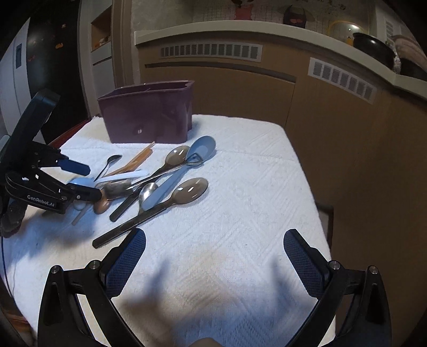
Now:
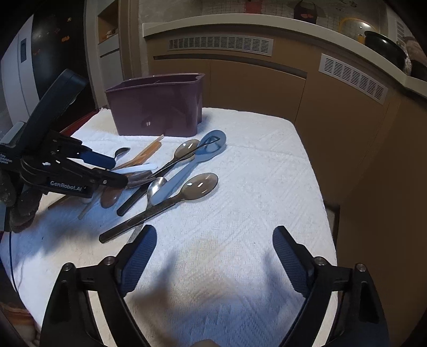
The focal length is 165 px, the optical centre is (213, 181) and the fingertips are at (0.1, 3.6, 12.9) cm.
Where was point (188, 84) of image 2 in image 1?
[178, 91]
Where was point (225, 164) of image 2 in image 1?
[215, 169]
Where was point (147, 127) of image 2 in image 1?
[139, 135]
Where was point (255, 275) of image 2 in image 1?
[248, 276]
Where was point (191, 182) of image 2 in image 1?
[182, 187]
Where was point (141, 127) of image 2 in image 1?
[132, 135]
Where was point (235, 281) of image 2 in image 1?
[228, 283]
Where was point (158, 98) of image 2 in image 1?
[149, 105]
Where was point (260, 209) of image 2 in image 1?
[251, 212]
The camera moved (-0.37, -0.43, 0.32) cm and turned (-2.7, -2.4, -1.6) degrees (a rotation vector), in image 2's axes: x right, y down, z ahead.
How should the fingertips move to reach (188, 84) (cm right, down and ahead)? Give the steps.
Match in image 1: (178, 91)
Lens distortion: too large to triangulate
Estimated depth ~ 21.9 cm
Right of the camera ~ -4.0 cm
Down from the camera ~ -14.9 cm
Offset = (right, down, depth) - fingertips = (-4.0, -14.9, 21.9) - (0.1, 3.6, 12.9) = (-4.1, -18.5, 9.0) cm
Is that point where the fingertips would close? no
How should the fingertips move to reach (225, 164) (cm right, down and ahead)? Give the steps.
Match in image 1: (215, 169)
Lens distortion: small
With the camera's turn undone = (215, 169) rotated by (2.7, 2.4, 1.6) degrees = (222, 161)
Disparity in x = 222 - 225 = -3 px, too small to triangulate
Estimated depth ~ 24.5 cm
Right of the camera = (x - centre x) * depth / focal length = (225 - 213) * 24.5 / 165 = 1.8 cm
Down from the camera = (y - centre y) * depth / focal length = (164 - 181) * 24.5 / 165 = -2.5 cm
Offset = (right, down, depth) - fingertips = (1.8, -2.5, 24.5) - (0.1, 3.6, 12.9) = (1.7, -6.1, 11.6) cm
Is that point where the fingertips would close? no
